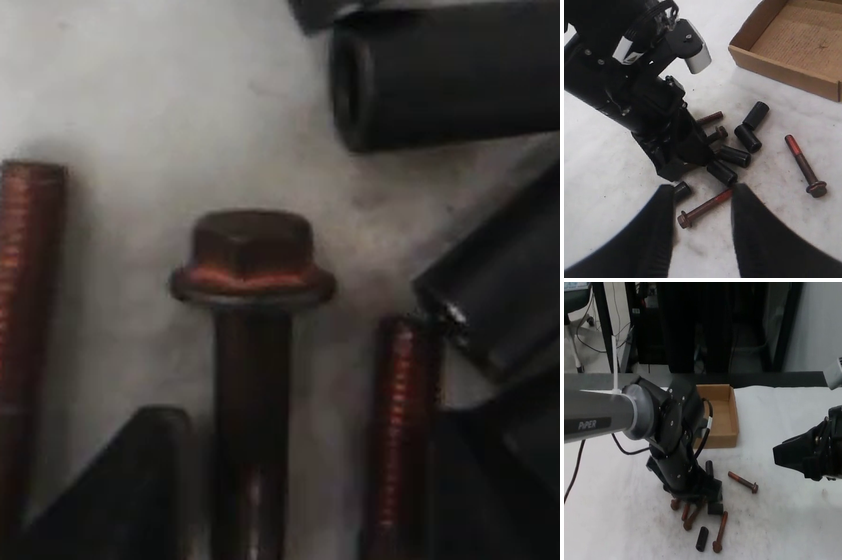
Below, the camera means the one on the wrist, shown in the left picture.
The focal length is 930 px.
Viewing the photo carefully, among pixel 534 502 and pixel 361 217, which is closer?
pixel 534 502

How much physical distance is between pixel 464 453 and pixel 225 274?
0.03 meters

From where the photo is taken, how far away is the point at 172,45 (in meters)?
0.11

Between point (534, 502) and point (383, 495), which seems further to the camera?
point (383, 495)

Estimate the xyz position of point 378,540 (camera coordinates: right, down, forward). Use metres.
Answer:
(0.012, 0.032, 0.117)

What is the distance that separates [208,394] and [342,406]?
18 mm

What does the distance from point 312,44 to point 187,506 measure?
0.06 metres

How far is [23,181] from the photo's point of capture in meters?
0.10

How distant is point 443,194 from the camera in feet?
0.39

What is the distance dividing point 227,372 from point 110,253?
0.067ft

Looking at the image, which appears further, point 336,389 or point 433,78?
point 336,389

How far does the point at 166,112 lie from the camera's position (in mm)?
112

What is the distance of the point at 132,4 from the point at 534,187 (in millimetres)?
52

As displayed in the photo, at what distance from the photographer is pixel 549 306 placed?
0.351 ft

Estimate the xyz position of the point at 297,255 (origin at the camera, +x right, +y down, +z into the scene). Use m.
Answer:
(0.002, -0.003, 0.106)

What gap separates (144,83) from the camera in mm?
111

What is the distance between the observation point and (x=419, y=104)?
9.9 centimetres

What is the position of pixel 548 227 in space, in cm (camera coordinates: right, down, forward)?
(3.0, -0.6, 10.6)

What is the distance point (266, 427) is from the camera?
0.363ft

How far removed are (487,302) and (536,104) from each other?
0.02 m

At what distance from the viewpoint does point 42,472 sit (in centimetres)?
11.6
